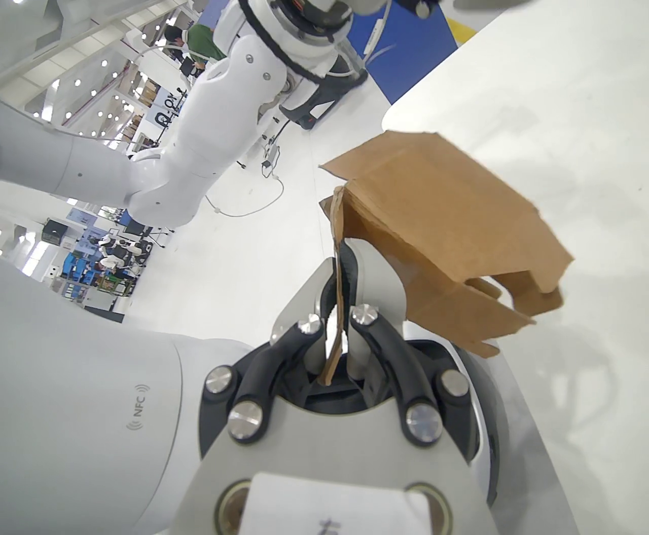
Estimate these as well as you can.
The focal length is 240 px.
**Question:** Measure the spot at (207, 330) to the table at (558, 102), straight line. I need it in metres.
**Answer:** Somewhere around 2.51 m.

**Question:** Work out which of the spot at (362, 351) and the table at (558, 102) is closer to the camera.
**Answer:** Going with the spot at (362, 351).

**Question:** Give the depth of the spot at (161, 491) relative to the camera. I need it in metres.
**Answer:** It's roughly 0.19 m from the lens.

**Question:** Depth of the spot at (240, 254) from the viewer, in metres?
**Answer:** 2.36 m.

